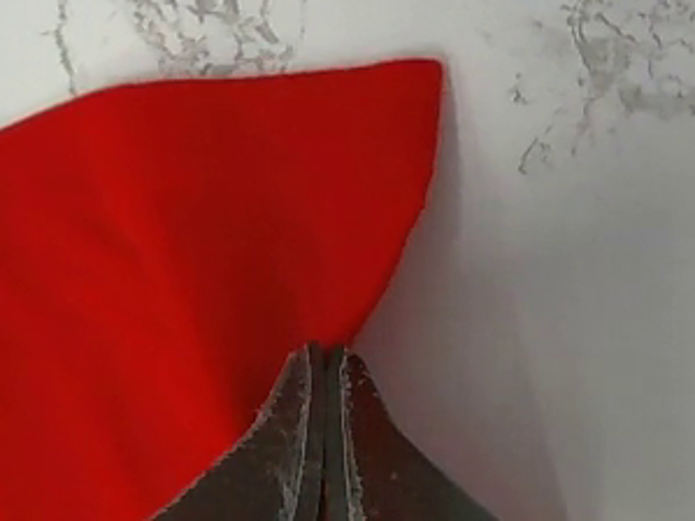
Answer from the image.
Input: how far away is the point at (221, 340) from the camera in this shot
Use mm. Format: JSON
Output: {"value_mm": 174}
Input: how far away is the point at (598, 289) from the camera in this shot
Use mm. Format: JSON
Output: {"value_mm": 155}
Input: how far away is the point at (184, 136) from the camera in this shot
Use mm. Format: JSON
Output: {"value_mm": 180}
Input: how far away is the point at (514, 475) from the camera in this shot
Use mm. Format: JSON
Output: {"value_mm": 161}
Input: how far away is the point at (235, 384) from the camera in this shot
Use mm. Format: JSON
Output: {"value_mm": 173}
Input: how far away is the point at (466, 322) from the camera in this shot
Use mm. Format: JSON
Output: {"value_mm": 164}
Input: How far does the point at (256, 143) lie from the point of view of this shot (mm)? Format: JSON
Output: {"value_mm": 175}
